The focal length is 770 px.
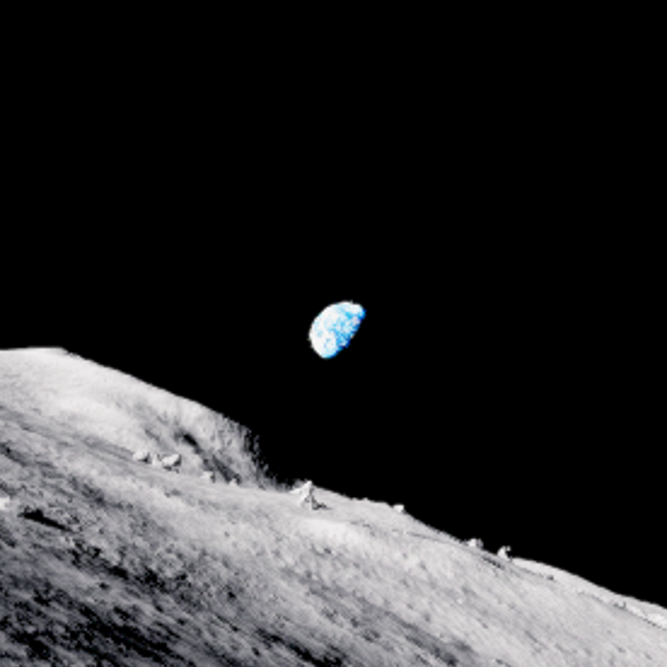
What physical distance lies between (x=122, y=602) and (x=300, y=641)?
14856mm

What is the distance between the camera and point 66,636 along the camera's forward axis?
9.55 m

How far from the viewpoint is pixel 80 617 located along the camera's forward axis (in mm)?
12216

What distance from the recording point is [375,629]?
45.1m

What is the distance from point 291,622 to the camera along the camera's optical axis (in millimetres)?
35954

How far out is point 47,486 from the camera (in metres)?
51.9

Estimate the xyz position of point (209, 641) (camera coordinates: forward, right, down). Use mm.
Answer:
(17482, -2884, 7363)

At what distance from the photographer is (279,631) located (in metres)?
31.1

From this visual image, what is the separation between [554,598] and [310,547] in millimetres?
26318

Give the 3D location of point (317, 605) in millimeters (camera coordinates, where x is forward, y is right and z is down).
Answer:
(46042, -893, 17203)

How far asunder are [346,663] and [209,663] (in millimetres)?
19101

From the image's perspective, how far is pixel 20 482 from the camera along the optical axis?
48.8 meters

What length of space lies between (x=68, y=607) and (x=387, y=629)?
3755cm

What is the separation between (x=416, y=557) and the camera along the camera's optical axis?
74351mm

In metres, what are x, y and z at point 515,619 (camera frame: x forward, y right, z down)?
(62.98, 15.88, 25.23)

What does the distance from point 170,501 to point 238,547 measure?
1572 centimetres

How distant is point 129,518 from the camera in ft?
173
